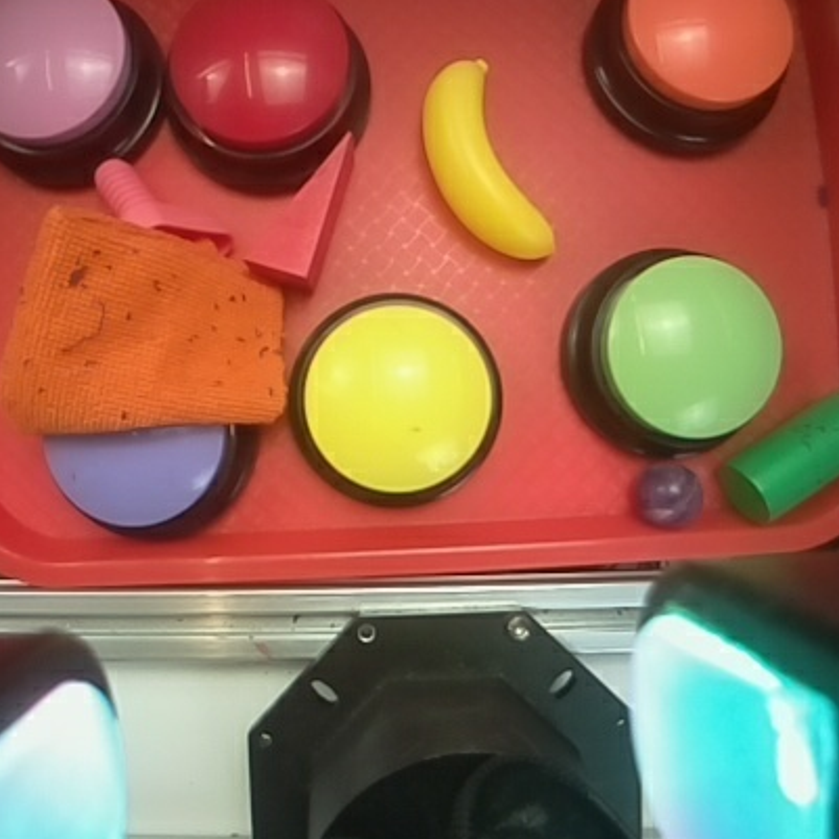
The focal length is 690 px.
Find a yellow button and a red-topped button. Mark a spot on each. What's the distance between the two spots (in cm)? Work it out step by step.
Yellow button: at (394, 394), depth ~ 26.0 cm
Red-topped button: at (264, 57), depth ~ 26.0 cm
Gap in the image plane ~ 13.9 cm
Depth gap = 26.0 - 26.0 = 0.0 cm
Total distance = sqrt(gap in the image plane**2 + depth gap**2) = sqrt(13.9**2 + 0.0**2) = 13.9 cm
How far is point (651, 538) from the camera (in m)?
0.28
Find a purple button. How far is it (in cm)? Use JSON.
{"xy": [137, 478], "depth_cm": 26.3}
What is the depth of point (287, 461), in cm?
29.0
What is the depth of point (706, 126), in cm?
27.7
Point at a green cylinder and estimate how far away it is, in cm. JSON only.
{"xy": [804, 455], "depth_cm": 27.0}
